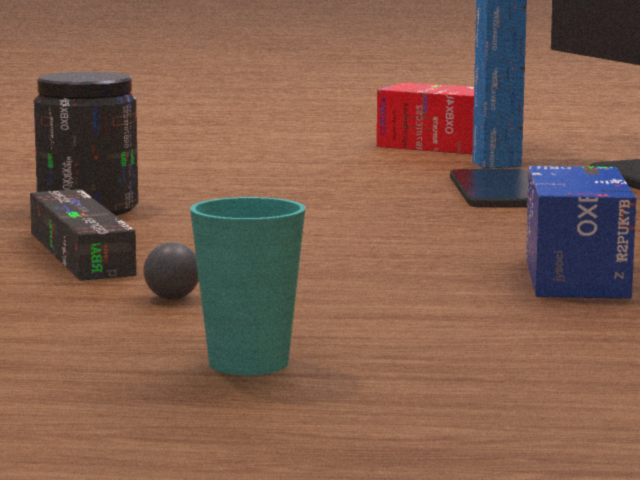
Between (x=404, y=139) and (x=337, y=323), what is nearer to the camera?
(x=337, y=323)

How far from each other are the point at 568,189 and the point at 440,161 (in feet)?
1.860

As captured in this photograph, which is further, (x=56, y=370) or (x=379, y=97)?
(x=379, y=97)

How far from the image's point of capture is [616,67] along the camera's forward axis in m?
2.633

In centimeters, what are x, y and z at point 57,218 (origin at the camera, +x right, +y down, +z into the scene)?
(-20.1, -1.6, 125.2)

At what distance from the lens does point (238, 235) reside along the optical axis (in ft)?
3.079

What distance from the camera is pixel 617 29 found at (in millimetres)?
1718

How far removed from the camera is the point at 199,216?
949 mm

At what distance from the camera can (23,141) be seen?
1.848 metres

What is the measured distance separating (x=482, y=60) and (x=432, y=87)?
16.1cm

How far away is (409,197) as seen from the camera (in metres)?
1.522

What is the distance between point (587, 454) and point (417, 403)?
0.383 feet

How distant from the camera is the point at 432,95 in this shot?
177.5cm

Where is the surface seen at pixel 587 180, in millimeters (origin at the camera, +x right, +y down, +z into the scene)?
(195, -43, 1196)

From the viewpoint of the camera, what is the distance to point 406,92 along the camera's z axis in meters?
1.788

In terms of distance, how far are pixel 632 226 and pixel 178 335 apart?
328 mm

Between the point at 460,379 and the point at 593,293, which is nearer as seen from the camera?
the point at 460,379
